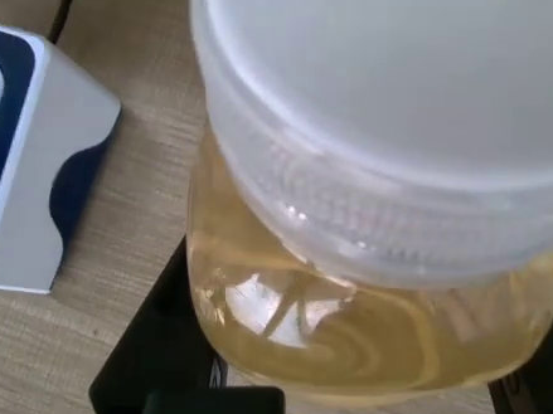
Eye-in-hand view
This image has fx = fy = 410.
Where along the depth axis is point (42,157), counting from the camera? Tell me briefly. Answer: That's 0.183 metres.
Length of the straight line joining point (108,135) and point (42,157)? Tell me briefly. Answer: I get 0.047 metres.
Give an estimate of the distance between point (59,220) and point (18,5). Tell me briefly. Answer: It's about 0.148 metres.
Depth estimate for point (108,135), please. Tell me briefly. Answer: About 0.226 metres.
